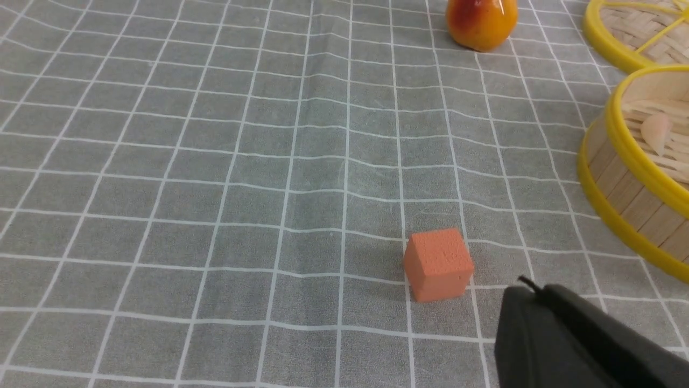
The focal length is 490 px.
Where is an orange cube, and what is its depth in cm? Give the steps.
Position in the image: (438, 264)
Endpoints: (432, 230), (444, 298)
Size in the image = √((444 - 432)² + (298 - 230)²) = 69 px
Physical size ≈ 4.9 cm
Distance = focal length × physical size / size in the image = 490 × 4.9 / 69 = 34.8 cm
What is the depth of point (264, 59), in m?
0.512
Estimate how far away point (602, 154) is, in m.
0.411
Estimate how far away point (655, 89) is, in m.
0.473
